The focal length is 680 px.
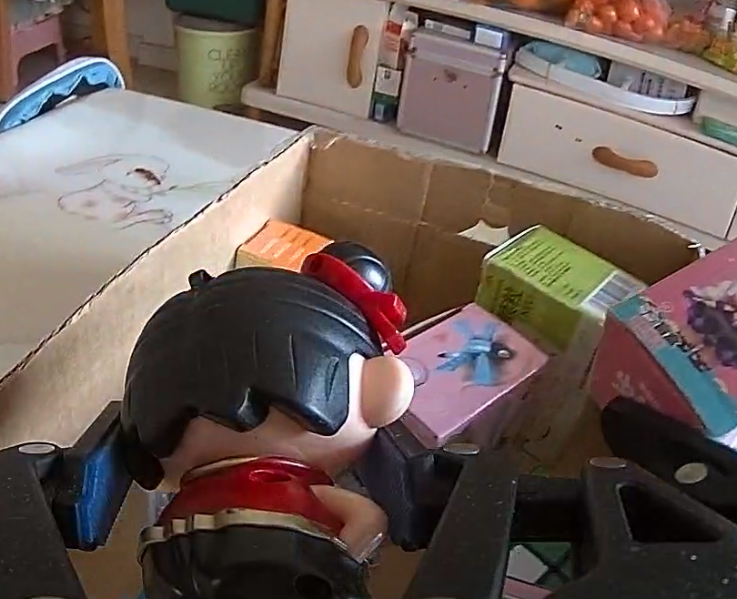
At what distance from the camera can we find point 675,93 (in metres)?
1.304

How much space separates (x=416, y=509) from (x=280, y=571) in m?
0.025

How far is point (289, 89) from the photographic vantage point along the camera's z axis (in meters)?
1.527

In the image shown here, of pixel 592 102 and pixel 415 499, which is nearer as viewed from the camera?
pixel 415 499

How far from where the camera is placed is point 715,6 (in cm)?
127.7

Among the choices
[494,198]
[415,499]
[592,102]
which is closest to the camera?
[415,499]

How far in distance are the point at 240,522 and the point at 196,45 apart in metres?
1.611

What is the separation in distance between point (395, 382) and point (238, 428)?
0.102ft

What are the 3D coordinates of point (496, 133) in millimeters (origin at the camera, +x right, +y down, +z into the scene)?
(290, -362, 1437)

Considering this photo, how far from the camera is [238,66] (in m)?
1.564

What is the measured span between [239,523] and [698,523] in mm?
70

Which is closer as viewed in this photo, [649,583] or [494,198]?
[649,583]

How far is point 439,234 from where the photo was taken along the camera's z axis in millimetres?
340

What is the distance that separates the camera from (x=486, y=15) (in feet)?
4.171

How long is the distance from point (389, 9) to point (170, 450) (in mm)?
1396

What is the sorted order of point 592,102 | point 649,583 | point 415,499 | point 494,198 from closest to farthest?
point 649,583 → point 415,499 → point 494,198 → point 592,102

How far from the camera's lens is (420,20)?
4.503ft

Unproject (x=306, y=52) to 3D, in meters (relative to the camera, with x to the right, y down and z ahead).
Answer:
(-0.132, -0.567, 1.464)

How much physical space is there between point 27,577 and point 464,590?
0.049 m

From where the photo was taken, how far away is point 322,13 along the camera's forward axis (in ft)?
4.593

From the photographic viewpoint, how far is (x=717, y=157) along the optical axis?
126.0 cm

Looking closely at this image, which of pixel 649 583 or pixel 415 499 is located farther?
pixel 415 499

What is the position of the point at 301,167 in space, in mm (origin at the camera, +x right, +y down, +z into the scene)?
(-34, -69, 347)
